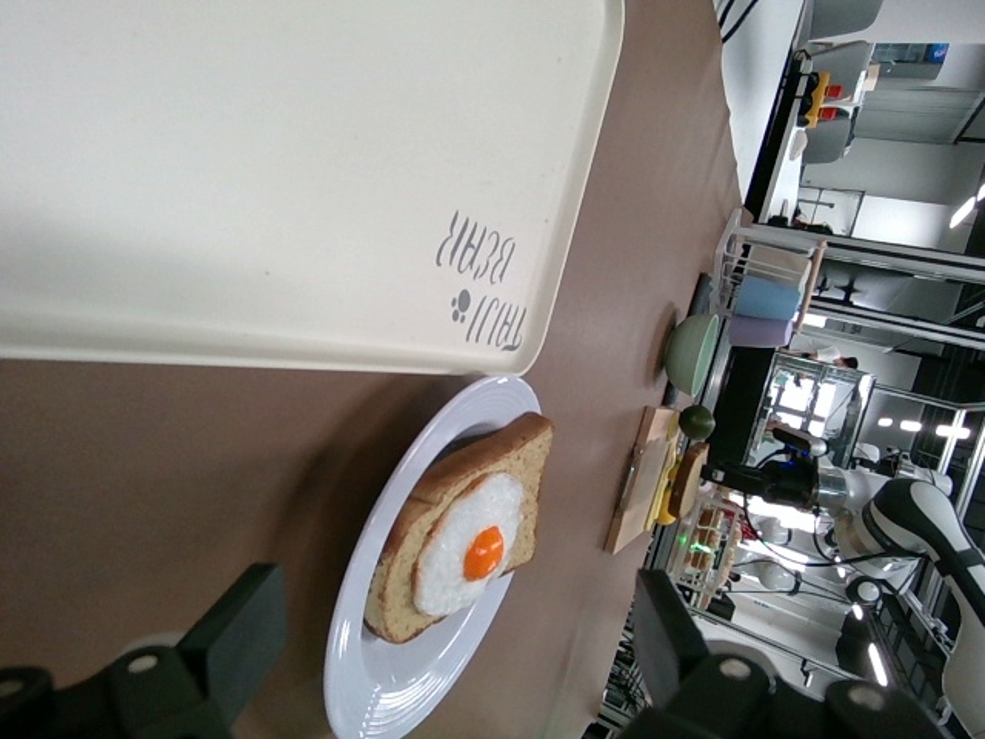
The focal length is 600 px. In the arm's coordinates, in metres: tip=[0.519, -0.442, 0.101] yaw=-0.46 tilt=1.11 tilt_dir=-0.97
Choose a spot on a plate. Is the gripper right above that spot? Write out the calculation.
Plate: pixel (385, 685)
Spot straight below the gripper: (200, 477)
Error right in the picture ≈ 0.047 m
Error up in the picture ≈ -0.175 m
Picture right, in the arm's axes = (cos(yaw), sin(yaw)) = (cos(-0.46), sin(-0.46)) = (0.896, -0.444)
Picture up, in the arm's axes = (-sin(yaw), cos(yaw)) = (0.444, 0.896)
Move = error right × picture right + error up × picture up = 0.047 × (0.896, -0.444) + (-0.175) × (0.444, 0.896) = (-0.036, -0.178) m
New position = tip + move = (0.519, -0.442) + (-0.036, -0.178) = (0.483, -0.620) m
Length of the move = √((-0.036)² + (-0.178)²) = 0.182 m
Lined up (within 0.02 m)? 0.182 ≥ 0.02, so no
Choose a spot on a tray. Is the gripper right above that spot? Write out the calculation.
Tray: pixel (340, 185)
Spot straight below the gripper: (200, 477)
Error right in the picture ≈ 0.087 m
Error up in the picture ≈ 0.084 m
Picture right, in the arm's axes = (cos(yaw), sin(yaw)) = (cos(-0.46), sin(-0.46)) = (0.896, -0.444)
Picture up, in the arm's axes = (-sin(yaw), cos(yaw)) = (0.444, 0.896)
Move = error right × picture right + error up × picture up = 0.087 × (0.896, -0.444) + 0.084 × (0.444, 0.896) = (0.115, 0.037) m
New position = tip + move = (0.519, -0.442) + (0.115, 0.037) = (0.634, -0.405) m
Length of the move = √(0.115² + 0.037²) = 0.121 m
Lined up (within 0.02 m)? 0.121 ≥ 0.02, so no
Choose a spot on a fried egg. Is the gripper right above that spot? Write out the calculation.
Fried egg: pixel (467, 553)
Spot straight below the gripper: (200, 477)
Error right in the picture ≈ 0.107 m
Error up in the picture ≈ -0.120 m
Picture right, in the arm's axes = (cos(yaw), sin(yaw)) = (cos(-0.46), sin(-0.46)) = (0.896, -0.444)
Picture up, in the arm's axes = (-sin(yaw), cos(yaw)) = (0.444, 0.896)
Move = error right × picture right + error up × picture up = 0.107 × (0.896, -0.444) + (-0.120) × (0.444, 0.896) = (0.043, -0.155) m
New position = tip + move = (0.519, -0.442) + (0.043, -0.155) = (0.562, -0.597) m
Length of the move = √(0.043² + (-0.155)²) = 0.161 m
Lined up (within 0.02 m)? 0.161 ≥ 0.02, so no
